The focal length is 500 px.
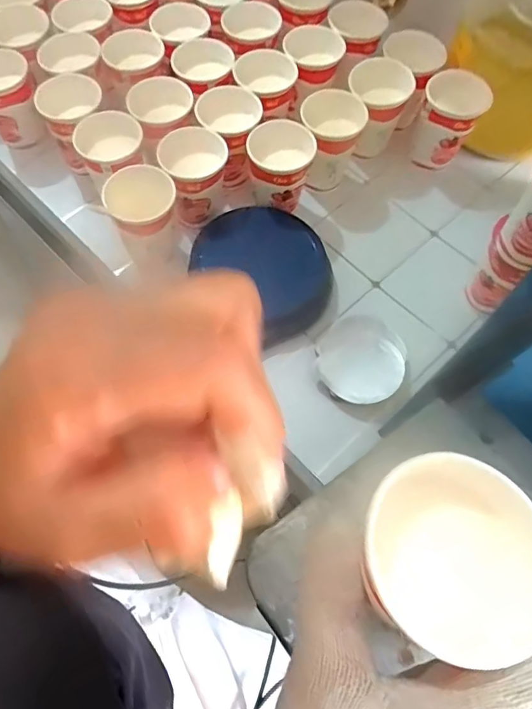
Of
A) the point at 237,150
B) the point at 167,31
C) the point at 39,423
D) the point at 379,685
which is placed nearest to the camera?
the point at 39,423

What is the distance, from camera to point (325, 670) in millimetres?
181

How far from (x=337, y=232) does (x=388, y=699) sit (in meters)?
0.478

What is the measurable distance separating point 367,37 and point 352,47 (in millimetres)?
18

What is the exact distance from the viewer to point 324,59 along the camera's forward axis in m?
0.585

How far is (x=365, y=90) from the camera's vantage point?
1.904 feet

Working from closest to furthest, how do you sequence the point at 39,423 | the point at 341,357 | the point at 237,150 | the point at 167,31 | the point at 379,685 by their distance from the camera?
the point at 39,423, the point at 379,685, the point at 341,357, the point at 237,150, the point at 167,31

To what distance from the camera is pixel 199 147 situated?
526 millimetres

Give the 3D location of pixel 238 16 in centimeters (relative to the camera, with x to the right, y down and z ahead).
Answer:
(-3.4, -39.4, 60.4)

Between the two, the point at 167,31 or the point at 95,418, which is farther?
the point at 167,31

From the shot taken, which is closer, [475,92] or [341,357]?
[341,357]

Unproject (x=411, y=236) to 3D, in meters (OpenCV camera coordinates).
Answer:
(0.162, -0.132, 0.582)

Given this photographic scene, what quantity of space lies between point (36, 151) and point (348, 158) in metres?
0.380

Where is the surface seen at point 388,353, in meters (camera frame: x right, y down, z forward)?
(0.115, 0.000, 0.481)

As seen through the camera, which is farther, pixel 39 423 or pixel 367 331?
pixel 367 331

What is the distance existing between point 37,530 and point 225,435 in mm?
61

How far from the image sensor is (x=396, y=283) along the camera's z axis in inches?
21.72

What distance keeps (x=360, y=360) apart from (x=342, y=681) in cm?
32.7

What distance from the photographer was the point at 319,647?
185 millimetres

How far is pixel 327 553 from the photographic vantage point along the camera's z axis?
19.8 cm

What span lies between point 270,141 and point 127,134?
5.84 inches

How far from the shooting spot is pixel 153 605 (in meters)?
0.510

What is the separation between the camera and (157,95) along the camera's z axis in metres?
0.539
